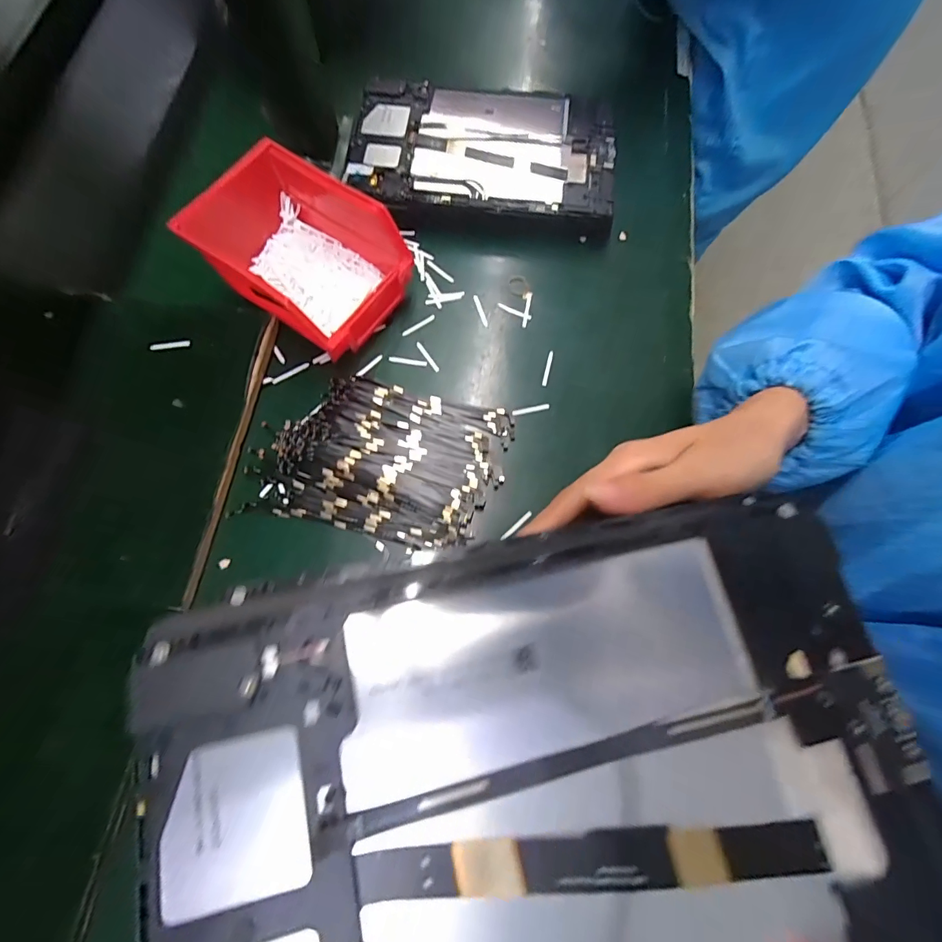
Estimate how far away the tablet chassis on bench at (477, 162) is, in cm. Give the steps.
Edge pixels: (345, 152), (614, 175)
Actual size ≈ 25.5 cm
Apparent size = √((614 − 345)² + (175 − 152)²) = 270 px
Focal length ≈ 420 px
Distance = focal length × actual size ÷ apparent size = 420 × 25.5 ÷ 270 = 39.7 cm
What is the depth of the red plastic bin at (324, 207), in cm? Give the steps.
Edge pixels: (210, 185), (392, 313)
Actual size ≈ 17.8 cm
Apparent size = √((392 − 210)² + (313 − 185)²) = 223 px
Distance = focal length × actual size ÷ apparent size = 420 × 17.8 ÷ 223 = 33.5 cm
